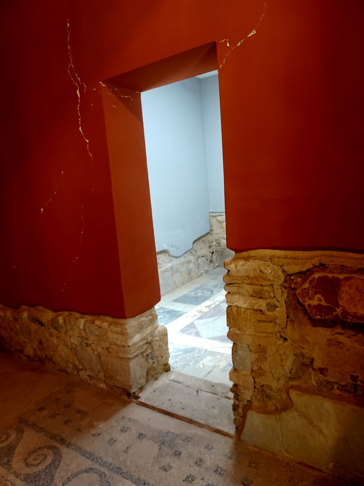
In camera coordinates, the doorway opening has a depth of 3016 millimeters.
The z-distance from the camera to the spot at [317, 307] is 1118 millimeters.
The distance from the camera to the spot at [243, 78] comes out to 1144 millimeters.
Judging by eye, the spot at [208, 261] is 3234 millimeters from the camera.
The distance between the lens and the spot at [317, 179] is 1100 millimeters.
